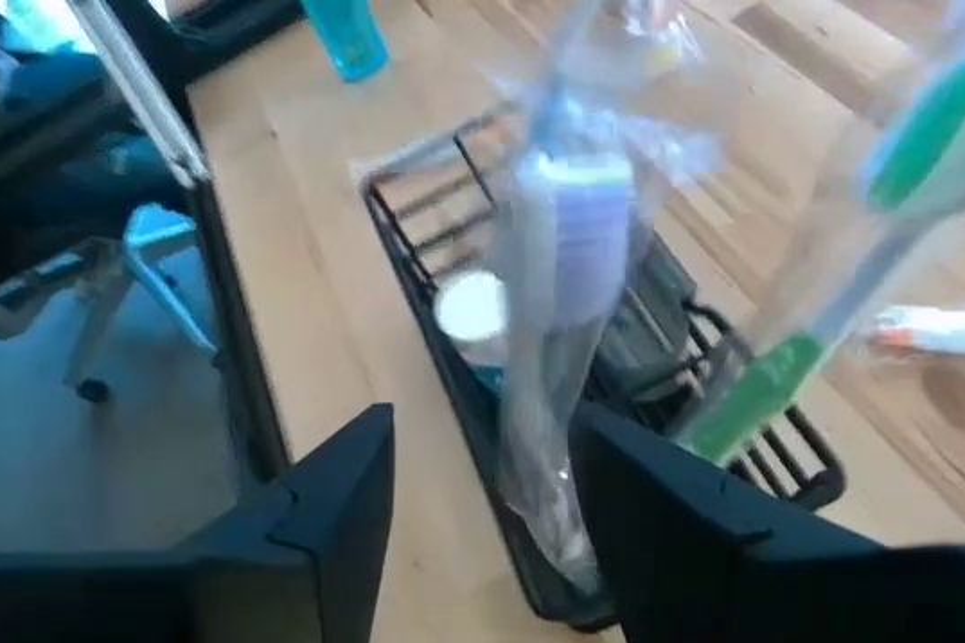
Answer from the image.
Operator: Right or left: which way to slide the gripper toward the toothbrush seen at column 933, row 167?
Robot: Right
